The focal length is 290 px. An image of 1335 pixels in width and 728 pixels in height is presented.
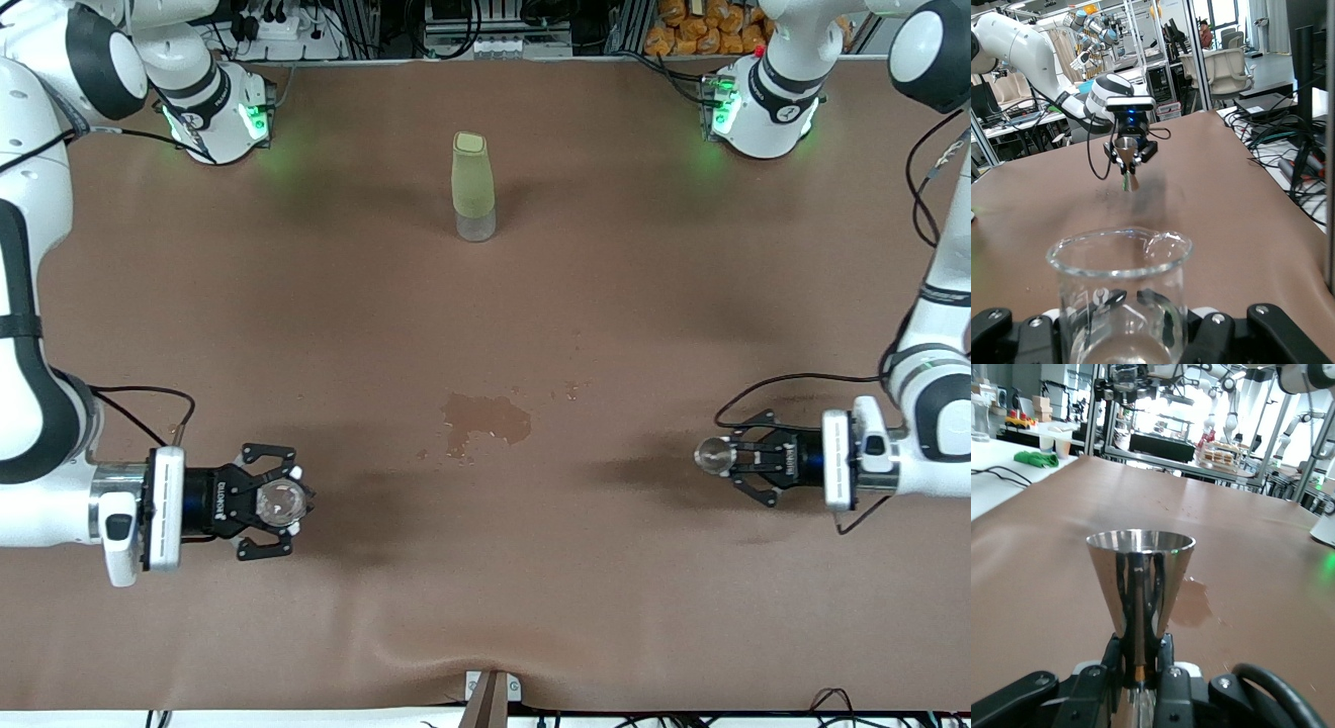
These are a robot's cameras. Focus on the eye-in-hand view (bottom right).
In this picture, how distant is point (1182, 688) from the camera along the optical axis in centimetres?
10.6

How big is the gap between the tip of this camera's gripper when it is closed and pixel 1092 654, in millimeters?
202

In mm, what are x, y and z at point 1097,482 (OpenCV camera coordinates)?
(-205, -233, 1088)

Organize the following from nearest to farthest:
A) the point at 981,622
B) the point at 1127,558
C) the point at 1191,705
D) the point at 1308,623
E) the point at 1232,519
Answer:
1. the point at 1191,705
2. the point at 1127,558
3. the point at 981,622
4. the point at 1308,623
5. the point at 1232,519

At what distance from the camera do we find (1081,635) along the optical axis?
36.9 cm

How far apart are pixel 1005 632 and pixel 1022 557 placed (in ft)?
0.63

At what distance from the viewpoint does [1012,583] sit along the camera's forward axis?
437 mm

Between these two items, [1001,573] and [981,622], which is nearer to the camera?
[981,622]

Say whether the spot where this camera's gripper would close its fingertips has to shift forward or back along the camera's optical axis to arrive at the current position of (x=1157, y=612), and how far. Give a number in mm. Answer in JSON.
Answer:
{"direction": "back", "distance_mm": 32}

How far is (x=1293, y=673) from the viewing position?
381 millimetres

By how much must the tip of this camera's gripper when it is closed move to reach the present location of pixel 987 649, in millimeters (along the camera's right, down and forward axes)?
(-173, 48, 156)

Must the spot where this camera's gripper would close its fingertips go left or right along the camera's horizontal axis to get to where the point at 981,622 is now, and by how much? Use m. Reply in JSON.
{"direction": "left", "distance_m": 0.198}

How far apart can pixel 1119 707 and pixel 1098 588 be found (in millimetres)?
328

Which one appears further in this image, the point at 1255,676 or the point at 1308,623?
the point at 1308,623

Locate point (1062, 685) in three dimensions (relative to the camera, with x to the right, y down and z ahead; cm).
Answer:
(-3.6, 5.6, 11.7)

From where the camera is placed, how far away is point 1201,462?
2.41 metres

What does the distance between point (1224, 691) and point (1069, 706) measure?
0.05m

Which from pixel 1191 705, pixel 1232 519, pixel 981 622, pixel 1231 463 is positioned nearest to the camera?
pixel 1191 705

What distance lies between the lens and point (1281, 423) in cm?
206.4

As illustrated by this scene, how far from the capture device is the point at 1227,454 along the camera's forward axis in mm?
2363

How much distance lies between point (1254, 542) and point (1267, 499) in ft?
2.55

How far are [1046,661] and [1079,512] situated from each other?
50.5 centimetres

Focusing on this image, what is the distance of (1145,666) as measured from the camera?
5.56 inches

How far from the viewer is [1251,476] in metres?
2.22

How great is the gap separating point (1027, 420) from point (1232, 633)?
7.342ft

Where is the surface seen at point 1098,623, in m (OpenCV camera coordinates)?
(-0.074, 0.104, 0.396)

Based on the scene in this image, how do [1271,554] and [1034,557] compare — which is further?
[1271,554]
